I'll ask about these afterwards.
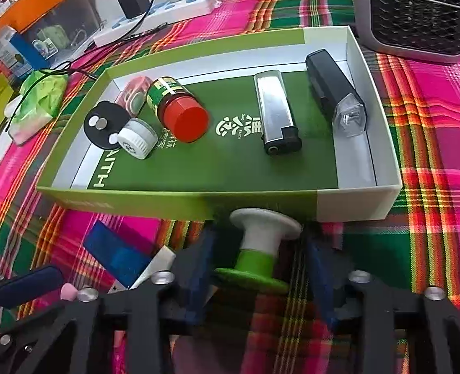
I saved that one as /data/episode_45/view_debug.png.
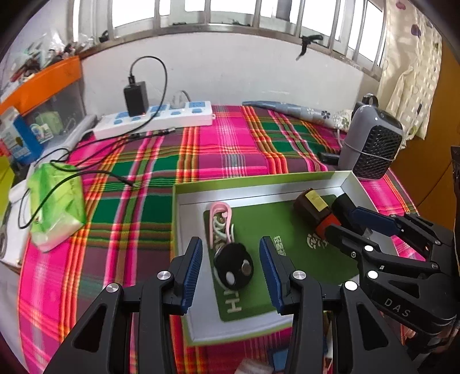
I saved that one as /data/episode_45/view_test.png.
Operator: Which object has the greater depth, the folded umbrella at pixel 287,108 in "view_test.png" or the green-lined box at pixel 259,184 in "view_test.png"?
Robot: The folded umbrella
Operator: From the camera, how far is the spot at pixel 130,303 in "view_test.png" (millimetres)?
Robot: 60 millimeters
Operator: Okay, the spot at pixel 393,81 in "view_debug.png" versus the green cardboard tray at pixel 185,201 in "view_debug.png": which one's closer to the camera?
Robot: The green cardboard tray at pixel 185,201 in "view_debug.png"
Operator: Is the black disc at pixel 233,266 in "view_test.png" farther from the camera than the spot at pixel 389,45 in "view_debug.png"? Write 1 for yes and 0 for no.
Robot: 0
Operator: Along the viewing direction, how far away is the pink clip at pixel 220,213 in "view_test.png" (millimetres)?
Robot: 180 millimeters
